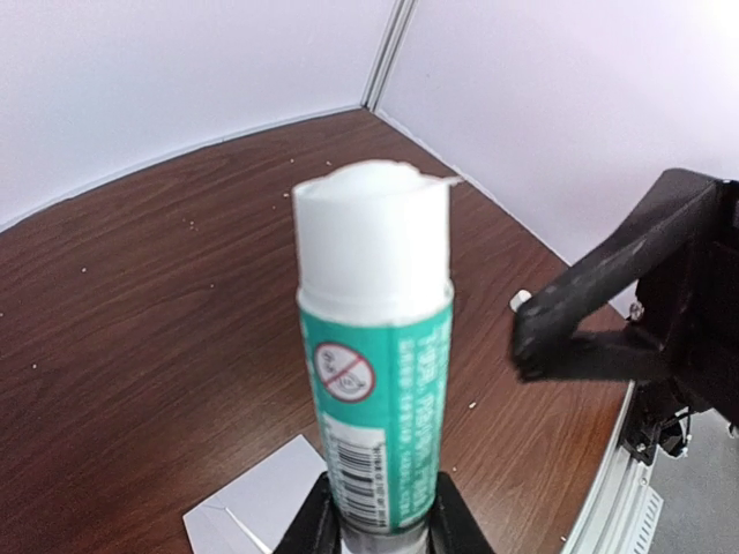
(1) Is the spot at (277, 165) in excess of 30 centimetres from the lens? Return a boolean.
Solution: true
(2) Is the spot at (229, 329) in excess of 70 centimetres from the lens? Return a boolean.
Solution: false
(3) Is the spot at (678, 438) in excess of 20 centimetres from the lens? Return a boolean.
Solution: true
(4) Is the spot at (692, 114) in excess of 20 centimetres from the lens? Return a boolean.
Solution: true
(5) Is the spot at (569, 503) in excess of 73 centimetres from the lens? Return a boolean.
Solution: false
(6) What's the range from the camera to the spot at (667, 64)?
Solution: It's 41.2 centimetres away.
